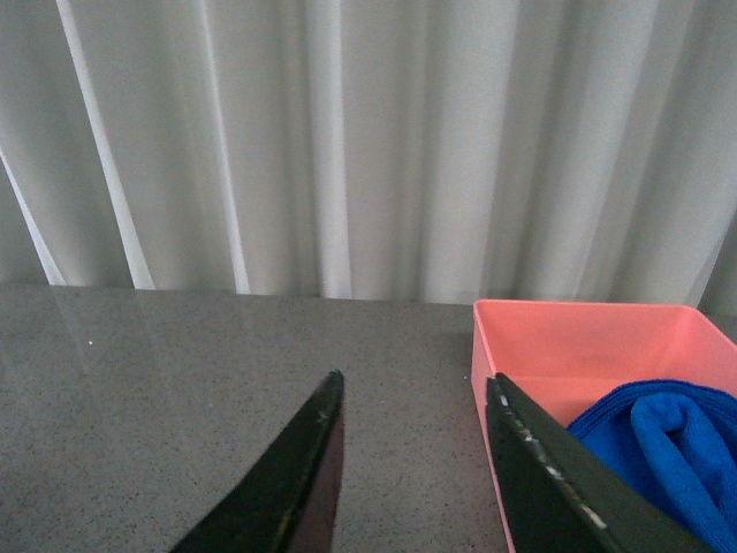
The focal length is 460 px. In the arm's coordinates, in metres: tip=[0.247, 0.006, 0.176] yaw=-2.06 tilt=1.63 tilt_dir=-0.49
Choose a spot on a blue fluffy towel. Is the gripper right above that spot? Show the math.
Blue fluffy towel: pixel (668, 444)
Where the gripper would land: below the image
Gap right in the image: about 0.235 m
Gap up in the image: about 0.197 m
Image right, in the arm's axes = (cos(yaw), sin(yaw)) = (cos(-2.06), sin(-2.06)) = (-0.470, -0.883)
Image up, in the arm's axes = (-sin(yaw), cos(yaw)) = (0.883, -0.470)
Move = gap right * image right + gap up * image up = 0.235 * (-0.470, -0.883) + 0.197 * (0.883, -0.470) = (0.064, -0.300) m
Goal = tip + move = (0.247, 0.006) + (0.064, -0.300) = (0.311, -0.294) m
Length of the move = sqrt(0.064^2 + (-0.300)^2) = 0.307 m
Lined up (within 0.02 m)? 0.307 >= 0.02, so no
